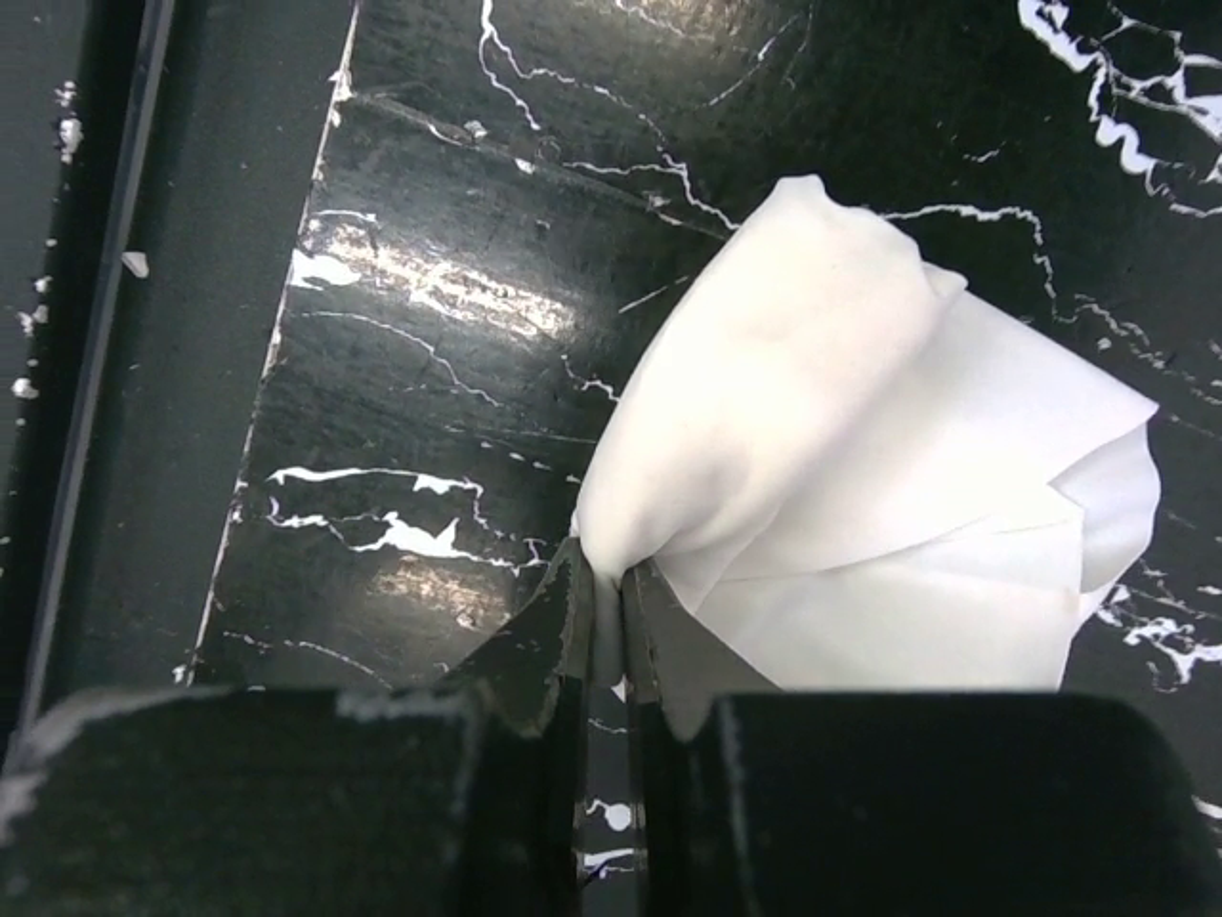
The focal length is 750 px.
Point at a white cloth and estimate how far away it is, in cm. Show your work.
Pixel: (888, 488)
Edge pixels: (652, 342), (1083, 618)
Size in pixels = √((1083 − 652)² + (618 − 342)²) = 512 px
Actual size ≈ 10.0 cm
Distance from the camera = focal length × actual size ÷ size in pixels = 750 × 10.0 ÷ 512 = 14.6 cm
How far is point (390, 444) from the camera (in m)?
0.152
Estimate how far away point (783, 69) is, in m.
0.136
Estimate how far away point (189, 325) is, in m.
0.162
